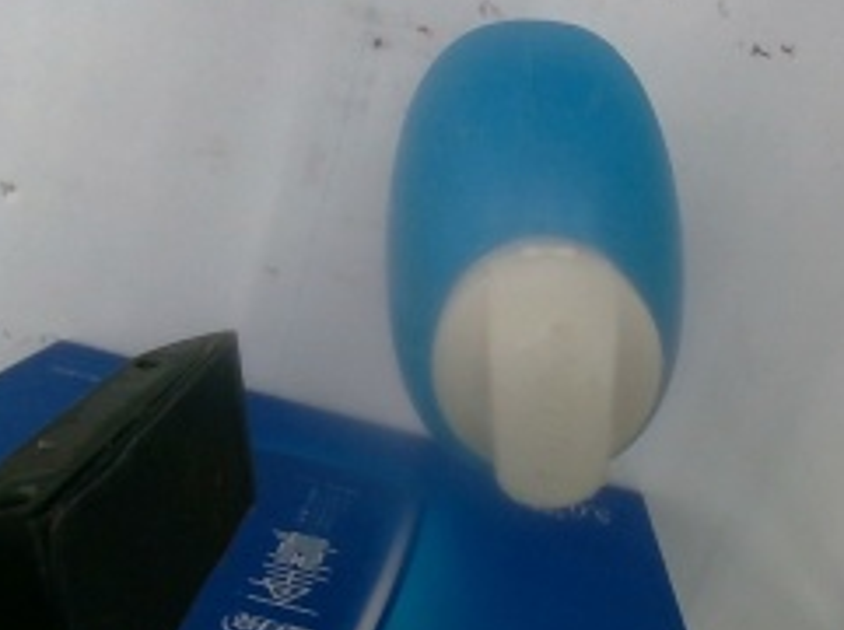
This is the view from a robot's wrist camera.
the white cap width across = 3 centimeters.
